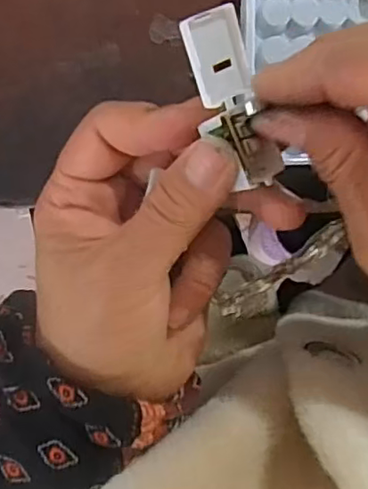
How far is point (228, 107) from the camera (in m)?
0.183
